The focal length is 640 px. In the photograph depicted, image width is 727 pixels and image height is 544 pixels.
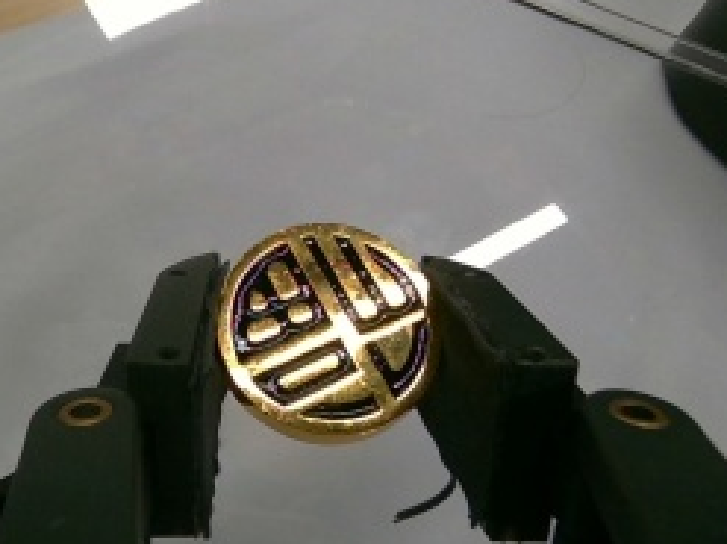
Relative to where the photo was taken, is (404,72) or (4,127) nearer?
(4,127)

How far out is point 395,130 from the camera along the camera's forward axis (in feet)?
0.728

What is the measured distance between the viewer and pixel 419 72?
0.774 feet

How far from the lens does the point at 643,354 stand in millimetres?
200

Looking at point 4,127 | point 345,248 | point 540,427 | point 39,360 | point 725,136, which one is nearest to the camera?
point 540,427

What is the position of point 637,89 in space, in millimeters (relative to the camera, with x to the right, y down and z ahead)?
(98, -66, 250)

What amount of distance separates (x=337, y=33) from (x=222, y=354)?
0.180 meters

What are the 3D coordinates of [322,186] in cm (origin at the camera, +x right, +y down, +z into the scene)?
(-1.4, -2.7, 20.6)

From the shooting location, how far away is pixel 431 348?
3.72 inches

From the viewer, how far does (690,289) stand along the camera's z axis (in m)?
0.213

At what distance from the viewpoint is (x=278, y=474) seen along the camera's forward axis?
164 millimetres

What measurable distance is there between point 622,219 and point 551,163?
2.9cm

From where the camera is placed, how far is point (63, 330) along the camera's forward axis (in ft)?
0.555

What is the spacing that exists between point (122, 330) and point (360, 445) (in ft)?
0.239

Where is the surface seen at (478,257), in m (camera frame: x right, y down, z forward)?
(0.034, -0.004, 0.205)

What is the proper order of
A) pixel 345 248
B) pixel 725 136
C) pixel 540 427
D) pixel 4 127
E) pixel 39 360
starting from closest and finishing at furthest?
pixel 540 427 → pixel 345 248 → pixel 39 360 → pixel 4 127 → pixel 725 136

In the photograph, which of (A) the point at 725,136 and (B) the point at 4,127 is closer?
(B) the point at 4,127

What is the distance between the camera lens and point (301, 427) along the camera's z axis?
0.086 meters

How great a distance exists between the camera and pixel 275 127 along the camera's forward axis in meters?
0.214

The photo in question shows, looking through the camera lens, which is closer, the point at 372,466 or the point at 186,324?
the point at 186,324

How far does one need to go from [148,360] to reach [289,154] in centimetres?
14.6

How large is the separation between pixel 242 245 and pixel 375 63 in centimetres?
9.0

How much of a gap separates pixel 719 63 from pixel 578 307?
99mm
